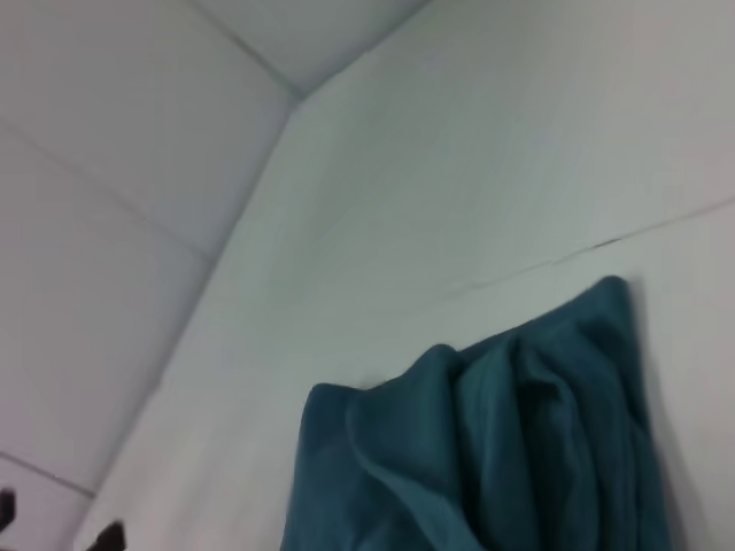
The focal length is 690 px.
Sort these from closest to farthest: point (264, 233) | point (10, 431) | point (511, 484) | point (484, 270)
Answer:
point (511, 484) → point (484, 270) → point (10, 431) → point (264, 233)

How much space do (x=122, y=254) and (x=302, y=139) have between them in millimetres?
330

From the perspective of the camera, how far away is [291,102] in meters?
1.248

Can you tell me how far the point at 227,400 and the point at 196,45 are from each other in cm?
65.3

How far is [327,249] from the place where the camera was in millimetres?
788

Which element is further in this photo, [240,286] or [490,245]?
[240,286]

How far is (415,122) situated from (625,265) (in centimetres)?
43.3

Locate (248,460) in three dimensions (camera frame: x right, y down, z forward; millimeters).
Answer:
(-116, 168, 640)

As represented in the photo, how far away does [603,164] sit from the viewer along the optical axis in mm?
506

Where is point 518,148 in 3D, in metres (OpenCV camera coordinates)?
(0.125, -0.113, 0.606)

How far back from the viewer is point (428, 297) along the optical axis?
0.576 metres

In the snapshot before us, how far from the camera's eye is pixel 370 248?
27.93 inches

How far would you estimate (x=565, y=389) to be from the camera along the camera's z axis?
385mm

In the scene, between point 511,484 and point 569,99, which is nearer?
point 511,484

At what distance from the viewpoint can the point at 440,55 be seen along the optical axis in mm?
876

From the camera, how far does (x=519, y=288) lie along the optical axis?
495mm

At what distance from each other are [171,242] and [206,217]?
0.243 feet
